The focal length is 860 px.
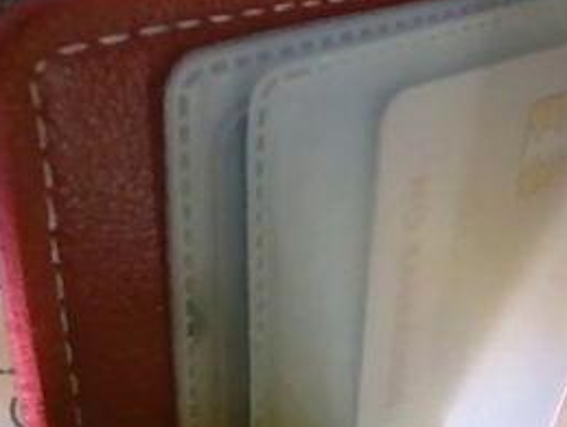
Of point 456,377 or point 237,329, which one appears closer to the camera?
point 237,329

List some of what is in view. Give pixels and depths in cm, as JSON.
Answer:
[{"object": "soft red card holder", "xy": [97, 248], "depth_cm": 6.6}]

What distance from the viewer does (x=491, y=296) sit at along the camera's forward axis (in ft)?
0.324

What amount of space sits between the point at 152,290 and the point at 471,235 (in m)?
0.038

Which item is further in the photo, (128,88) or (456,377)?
(456,377)

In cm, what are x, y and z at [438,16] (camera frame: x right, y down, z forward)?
(1.4, -1.8, 7.8)

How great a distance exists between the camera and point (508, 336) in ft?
0.345

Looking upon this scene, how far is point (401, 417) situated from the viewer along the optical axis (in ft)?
0.312

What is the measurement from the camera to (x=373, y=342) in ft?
0.285

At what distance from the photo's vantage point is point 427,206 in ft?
0.278

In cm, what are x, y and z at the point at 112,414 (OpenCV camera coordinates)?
(-1.4, 1.7, 7.2)

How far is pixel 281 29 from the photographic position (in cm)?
7.0

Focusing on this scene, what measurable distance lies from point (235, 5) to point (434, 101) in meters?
0.023

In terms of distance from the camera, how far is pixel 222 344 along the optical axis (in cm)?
7.6

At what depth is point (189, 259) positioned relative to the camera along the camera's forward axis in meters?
0.070

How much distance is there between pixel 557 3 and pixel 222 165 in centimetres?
4.3

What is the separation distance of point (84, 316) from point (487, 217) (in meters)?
0.046
